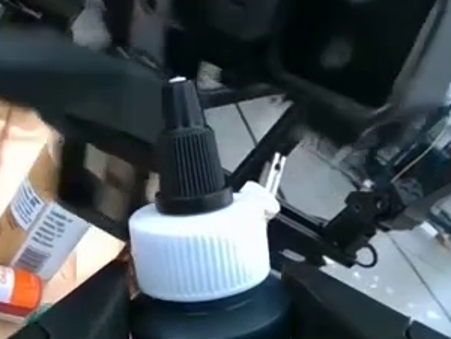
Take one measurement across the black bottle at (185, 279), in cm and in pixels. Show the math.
Physical size: about 2.5 cm
Edge pixels: (138, 284), (270, 271)
Apparent size = sqrt((270 - 138)^2 + (284 - 271)^2) = 133 px
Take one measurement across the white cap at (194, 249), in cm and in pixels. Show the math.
Physical size: about 2.6 cm
Edge pixels: (134, 261), (267, 236)
Apparent size = sqrt((267 - 134)^2 + (261 - 236)^2) = 135 px
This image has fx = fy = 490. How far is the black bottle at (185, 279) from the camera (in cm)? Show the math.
Depth = focal length * physical size / apparent size = 490 * 2.5 / 133 = 9.2 cm
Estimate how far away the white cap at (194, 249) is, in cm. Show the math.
Depth = focal length * physical size / apparent size = 490 * 2.6 / 135 = 9.4 cm
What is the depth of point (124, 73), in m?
0.124
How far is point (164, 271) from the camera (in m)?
0.088
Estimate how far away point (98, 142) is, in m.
0.149
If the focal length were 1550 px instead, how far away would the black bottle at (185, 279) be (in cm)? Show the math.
Depth = focal length * physical size / apparent size = 1550 * 2.5 / 133 = 29.1 cm
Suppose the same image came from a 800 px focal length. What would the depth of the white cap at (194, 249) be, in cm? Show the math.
Depth = focal length * physical size / apparent size = 800 * 2.6 / 135 = 15.4 cm
